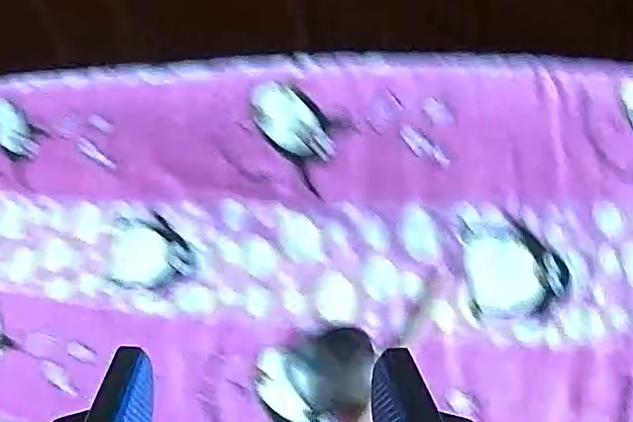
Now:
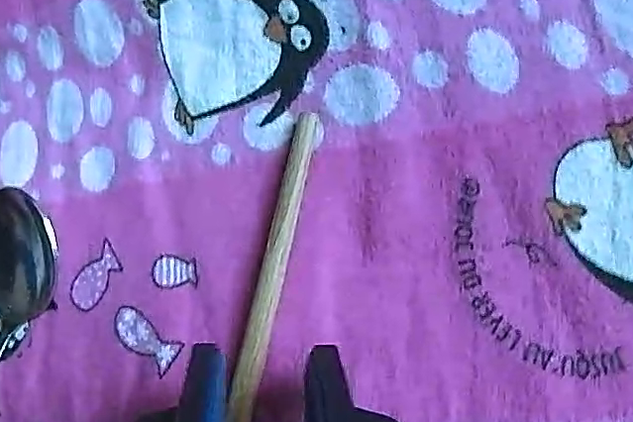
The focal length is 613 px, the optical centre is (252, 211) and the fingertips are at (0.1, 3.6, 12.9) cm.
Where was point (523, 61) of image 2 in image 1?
out of view
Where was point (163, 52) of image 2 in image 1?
[466, 266]
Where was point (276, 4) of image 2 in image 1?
[544, 259]
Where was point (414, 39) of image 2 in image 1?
[615, 300]
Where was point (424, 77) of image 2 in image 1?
[616, 322]
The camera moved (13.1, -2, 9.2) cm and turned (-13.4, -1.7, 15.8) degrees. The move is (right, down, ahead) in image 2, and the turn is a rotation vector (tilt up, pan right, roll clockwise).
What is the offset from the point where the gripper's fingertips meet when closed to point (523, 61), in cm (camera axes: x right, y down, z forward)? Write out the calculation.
Same point in image 1: out of view, so can't triangulate
Estimated depth: about 13.3 cm
Right of the camera: about 6.5 cm
Down from the camera: about -3.6 cm
From the fingertips = (right, down, depth) - fingertips = (6.5, -3.6, 13.3) - (0.1, 3.6, 12.9) = (6.4, -7.2, 0.4) cm
If I closed now, would that point be between the fingertips? no
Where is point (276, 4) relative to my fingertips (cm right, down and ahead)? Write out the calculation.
Same point in image 1: (544, 259)
Lens distortion: too large to triangulate
Estimated depth: about 16.2 cm
Right of the camera: about 0.7 cm
Down from the camera: about -5.7 cm
From the fingertips = (right, down, depth) - fingertips = (0.7, -5.7, 16.2) - (0.1, 3.6, 12.9) = (0.6, -9.3, 3.3) cm
If I closed now, would that point be between the fingertips? no
